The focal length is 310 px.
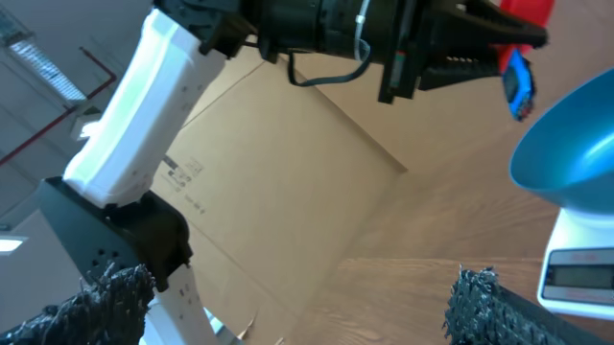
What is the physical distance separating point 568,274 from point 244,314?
0.815m

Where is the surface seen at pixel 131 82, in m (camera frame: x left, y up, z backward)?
(0.148, 0.076, -0.265)

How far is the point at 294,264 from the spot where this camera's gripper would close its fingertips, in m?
0.924

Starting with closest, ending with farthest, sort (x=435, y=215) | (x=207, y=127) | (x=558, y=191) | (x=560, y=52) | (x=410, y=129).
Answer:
(x=558, y=191)
(x=560, y=52)
(x=435, y=215)
(x=410, y=129)
(x=207, y=127)

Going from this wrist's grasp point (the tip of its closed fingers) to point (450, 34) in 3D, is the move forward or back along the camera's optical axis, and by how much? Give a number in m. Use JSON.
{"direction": "forward", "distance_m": 0.107}

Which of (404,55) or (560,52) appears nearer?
(404,55)

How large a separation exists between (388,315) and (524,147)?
36.4cm

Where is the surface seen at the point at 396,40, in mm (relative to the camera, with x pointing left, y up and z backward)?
(-64, 91, -217)

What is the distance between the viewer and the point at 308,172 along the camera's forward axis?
1060 millimetres

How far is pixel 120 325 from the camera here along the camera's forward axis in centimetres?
8.1

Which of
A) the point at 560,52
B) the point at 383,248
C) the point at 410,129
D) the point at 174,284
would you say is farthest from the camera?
the point at 410,129

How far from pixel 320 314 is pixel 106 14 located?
3.266 m

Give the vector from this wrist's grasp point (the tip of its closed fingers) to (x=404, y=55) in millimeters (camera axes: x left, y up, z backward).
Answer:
(-71, 118, -126)

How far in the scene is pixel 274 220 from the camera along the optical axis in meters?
0.992

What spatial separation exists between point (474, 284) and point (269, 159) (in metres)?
0.960

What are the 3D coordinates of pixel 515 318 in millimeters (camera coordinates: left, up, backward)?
(-48, -34, -70)

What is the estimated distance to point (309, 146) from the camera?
1082mm

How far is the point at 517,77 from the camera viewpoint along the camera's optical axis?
185mm

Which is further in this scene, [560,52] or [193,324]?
[560,52]

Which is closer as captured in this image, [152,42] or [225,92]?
[152,42]

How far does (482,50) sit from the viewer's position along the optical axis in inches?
8.63

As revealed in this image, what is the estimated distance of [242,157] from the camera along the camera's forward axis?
101.1 cm

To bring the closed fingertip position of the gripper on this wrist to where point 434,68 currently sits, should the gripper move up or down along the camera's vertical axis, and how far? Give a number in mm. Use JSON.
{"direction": "up", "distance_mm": 109}

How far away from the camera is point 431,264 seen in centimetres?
55.5

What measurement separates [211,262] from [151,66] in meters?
0.771

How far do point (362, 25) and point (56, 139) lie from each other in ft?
11.695

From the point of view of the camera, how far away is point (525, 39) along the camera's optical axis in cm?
20.5
